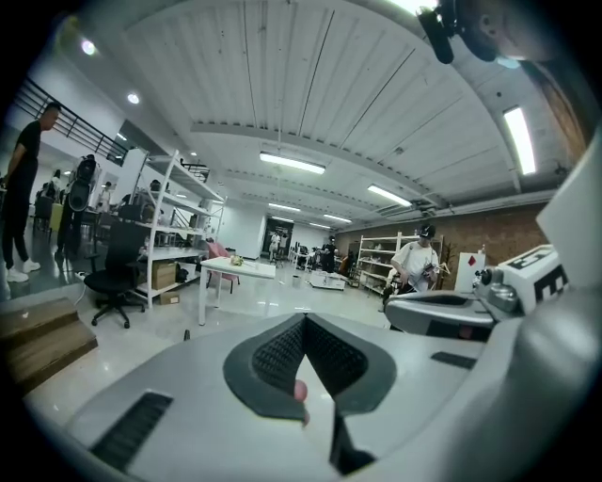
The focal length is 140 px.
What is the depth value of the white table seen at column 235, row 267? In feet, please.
The depth is 5 ft.
